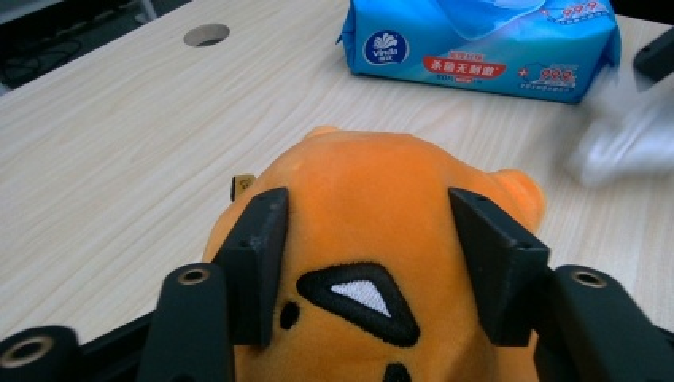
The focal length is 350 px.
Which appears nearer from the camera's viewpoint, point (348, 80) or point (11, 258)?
point (11, 258)

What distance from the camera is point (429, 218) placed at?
9.1 cm

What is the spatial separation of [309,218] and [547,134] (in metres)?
0.234

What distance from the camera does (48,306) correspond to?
0.622 ft

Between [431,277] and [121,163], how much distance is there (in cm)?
25.4

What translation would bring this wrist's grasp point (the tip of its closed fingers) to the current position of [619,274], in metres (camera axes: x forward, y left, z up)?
(0.071, -0.143, -0.037)

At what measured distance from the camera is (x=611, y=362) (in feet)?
0.160

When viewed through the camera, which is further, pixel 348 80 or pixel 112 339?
pixel 348 80

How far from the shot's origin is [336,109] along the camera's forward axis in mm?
281

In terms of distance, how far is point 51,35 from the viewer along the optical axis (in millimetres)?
1760

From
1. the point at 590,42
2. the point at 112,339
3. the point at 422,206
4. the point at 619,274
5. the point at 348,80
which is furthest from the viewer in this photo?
the point at 348,80

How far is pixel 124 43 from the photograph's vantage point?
1.202ft

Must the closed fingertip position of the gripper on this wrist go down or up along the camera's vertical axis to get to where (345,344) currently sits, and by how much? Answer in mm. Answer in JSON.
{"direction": "down", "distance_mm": 28}

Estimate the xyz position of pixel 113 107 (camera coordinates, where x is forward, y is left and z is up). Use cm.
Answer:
(29.8, 19.4, 7.3)

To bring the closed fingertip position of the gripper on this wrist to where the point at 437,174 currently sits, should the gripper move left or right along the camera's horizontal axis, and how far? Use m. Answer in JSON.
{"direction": "right", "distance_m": 0.020}

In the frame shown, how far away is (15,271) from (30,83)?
0.220 m

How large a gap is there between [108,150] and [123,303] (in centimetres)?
13.4

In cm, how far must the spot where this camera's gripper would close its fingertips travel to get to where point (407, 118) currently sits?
17.5

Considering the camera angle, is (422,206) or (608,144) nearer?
(422,206)

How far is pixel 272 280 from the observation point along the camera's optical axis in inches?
3.11

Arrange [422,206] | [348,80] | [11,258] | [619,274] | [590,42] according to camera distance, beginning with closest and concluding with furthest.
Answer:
[422,206] < [619,274] < [11,258] < [590,42] < [348,80]

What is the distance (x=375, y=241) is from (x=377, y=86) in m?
0.235

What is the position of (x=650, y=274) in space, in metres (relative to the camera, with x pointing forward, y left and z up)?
(0.184, -0.168, -0.045)

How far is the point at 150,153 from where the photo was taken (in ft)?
0.855

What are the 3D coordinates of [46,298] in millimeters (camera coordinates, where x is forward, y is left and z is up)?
(192, 163, -60)

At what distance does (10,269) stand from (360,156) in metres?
0.236

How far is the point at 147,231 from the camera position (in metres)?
0.217
